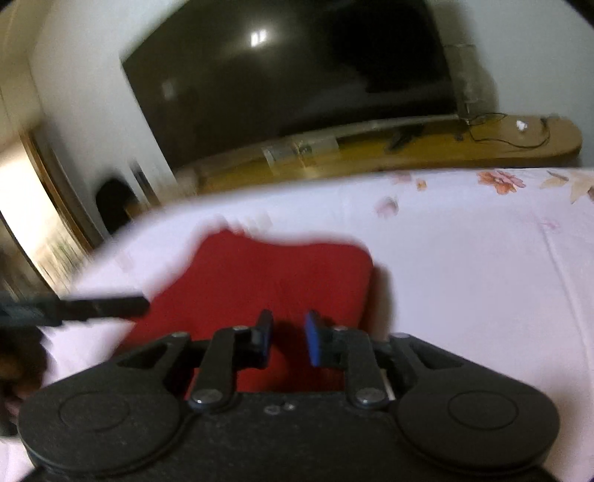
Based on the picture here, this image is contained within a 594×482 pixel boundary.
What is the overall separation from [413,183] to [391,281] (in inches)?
7.44

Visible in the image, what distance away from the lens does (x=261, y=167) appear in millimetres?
1009

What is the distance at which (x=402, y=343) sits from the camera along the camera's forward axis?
84 millimetres

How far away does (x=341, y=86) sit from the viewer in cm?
70.0

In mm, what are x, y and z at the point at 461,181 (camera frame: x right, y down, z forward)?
(230, -97, 312)

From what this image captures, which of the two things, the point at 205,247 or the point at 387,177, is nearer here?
the point at 205,247

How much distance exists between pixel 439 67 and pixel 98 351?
95.5cm

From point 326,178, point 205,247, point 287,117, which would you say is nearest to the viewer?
point 205,247

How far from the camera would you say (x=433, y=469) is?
0.03 meters

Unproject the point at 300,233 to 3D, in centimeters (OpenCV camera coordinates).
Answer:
(1.2, -2.6, 34.6)

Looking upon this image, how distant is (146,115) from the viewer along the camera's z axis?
1.01 meters

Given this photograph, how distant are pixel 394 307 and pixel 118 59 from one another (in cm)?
190.4

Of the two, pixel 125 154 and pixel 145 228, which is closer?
pixel 145 228

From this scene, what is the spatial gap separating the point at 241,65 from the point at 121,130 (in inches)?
48.82

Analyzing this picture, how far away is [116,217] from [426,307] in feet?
7.58

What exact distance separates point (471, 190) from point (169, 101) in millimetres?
1110

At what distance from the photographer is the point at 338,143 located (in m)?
0.86

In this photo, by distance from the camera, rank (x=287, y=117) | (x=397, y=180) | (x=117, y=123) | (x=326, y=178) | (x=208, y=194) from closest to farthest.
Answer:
(x=397, y=180) < (x=326, y=178) < (x=287, y=117) < (x=208, y=194) < (x=117, y=123)

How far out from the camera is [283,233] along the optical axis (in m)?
0.36

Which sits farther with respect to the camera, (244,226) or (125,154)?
(125,154)

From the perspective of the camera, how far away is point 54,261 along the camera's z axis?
2067mm

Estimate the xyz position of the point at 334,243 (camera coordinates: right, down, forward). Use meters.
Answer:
(0.038, -0.008, 0.238)

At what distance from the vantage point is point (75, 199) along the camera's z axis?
218.0 cm
